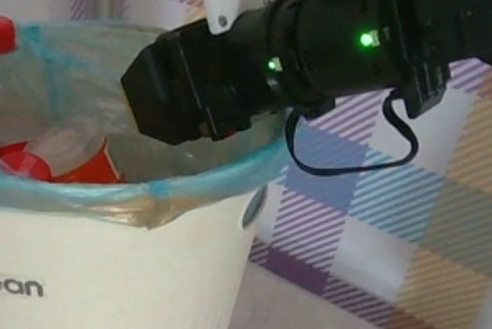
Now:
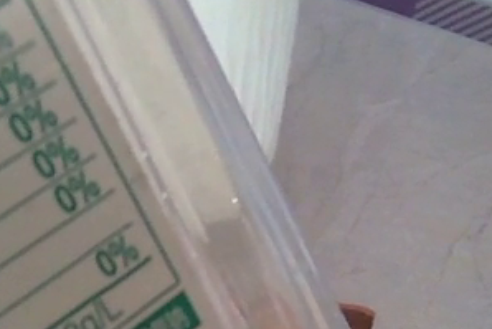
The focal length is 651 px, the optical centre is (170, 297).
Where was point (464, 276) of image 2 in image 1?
out of view
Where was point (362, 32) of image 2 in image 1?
[284, 304]
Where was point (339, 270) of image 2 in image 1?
out of view
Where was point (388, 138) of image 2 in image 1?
out of view
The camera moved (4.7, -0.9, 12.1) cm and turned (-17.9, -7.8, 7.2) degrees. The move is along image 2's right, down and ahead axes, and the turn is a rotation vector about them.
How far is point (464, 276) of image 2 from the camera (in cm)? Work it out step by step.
In image 1: out of view, so can't triangulate
Depth by eye: about 41.8 cm
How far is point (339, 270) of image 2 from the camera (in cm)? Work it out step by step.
In image 1: out of view, so can't triangulate
Depth by eye: about 43.0 cm
